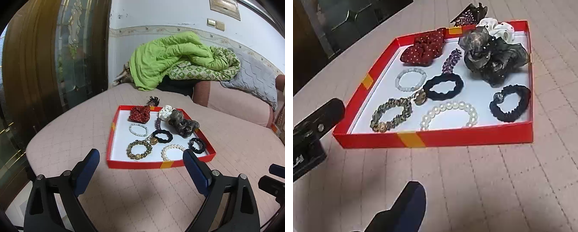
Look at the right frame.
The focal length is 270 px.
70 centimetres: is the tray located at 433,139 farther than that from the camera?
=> no
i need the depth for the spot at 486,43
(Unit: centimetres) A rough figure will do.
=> Close to 35 centimetres.
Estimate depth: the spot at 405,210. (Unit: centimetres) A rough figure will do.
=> Its depth is about 10 centimetres.
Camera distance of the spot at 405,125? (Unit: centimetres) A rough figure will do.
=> It's roughly 35 centimetres from the lens.
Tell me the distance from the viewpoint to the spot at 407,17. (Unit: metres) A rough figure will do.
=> It's about 0.71 metres away.
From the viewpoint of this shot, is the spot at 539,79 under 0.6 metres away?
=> yes
